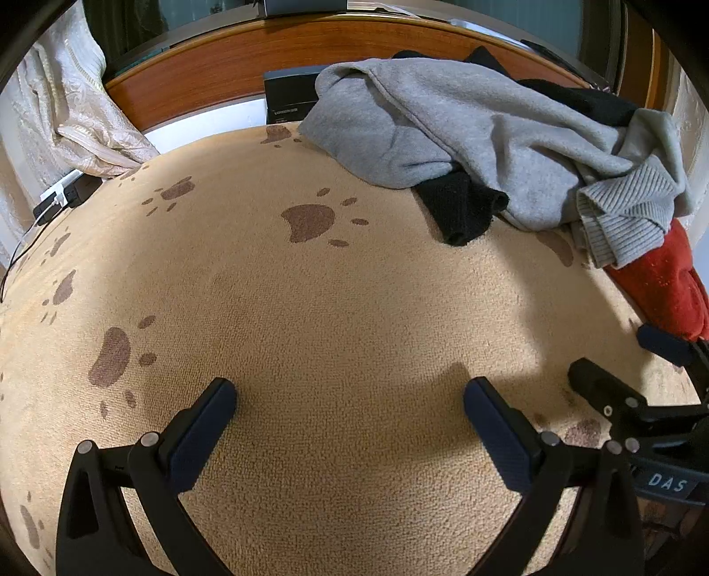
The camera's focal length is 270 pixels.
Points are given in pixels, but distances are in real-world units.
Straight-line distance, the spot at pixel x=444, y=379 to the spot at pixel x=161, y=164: 39.6 cm.
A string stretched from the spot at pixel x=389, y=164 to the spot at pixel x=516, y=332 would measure 15.8 cm.
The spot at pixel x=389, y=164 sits 19.9 cm from the camera.
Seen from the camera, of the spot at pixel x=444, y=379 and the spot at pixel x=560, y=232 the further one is the spot at pixel x=560, y=232.
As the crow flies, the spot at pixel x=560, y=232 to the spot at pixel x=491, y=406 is 20.0 cm.
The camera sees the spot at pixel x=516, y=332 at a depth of 12.5 cm.
